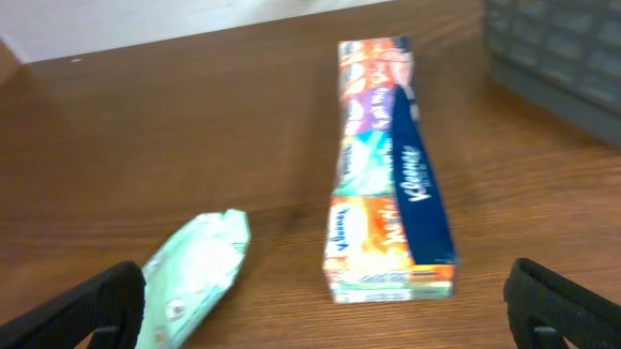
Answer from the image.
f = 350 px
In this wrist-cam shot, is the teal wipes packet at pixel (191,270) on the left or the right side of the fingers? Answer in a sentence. For the teal wipes packet at pixel (191,270), it's left.
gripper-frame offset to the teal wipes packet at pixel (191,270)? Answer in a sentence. The hand-frame displacement from the fingertips to the teal wipes packet at pixel (191,270) is 3.8 in to the left, 3.7 in down and 3.9 in forward.
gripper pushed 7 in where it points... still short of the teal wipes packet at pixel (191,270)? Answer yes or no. no
